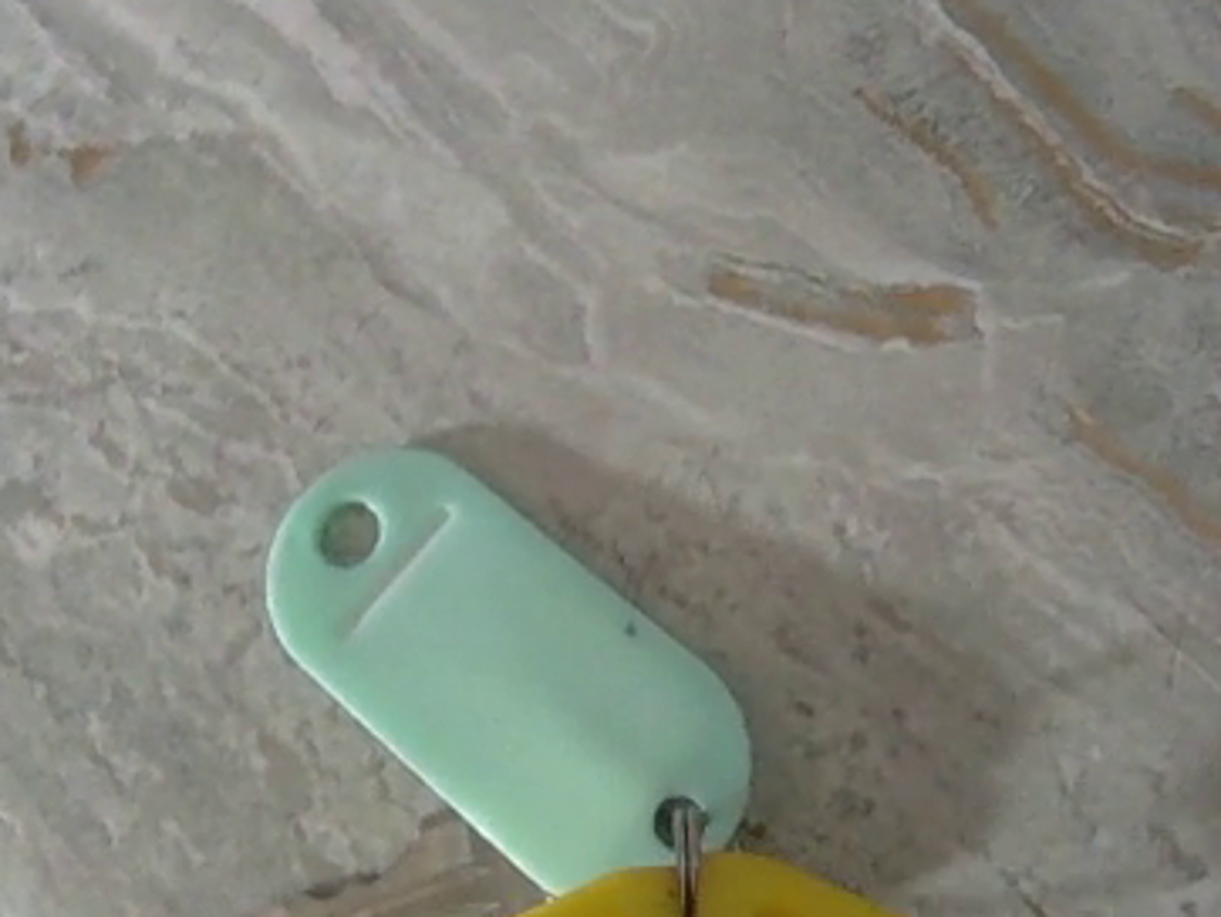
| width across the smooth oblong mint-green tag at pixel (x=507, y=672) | 2.2 cm |
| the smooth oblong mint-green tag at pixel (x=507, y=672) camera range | 11.2 cm |
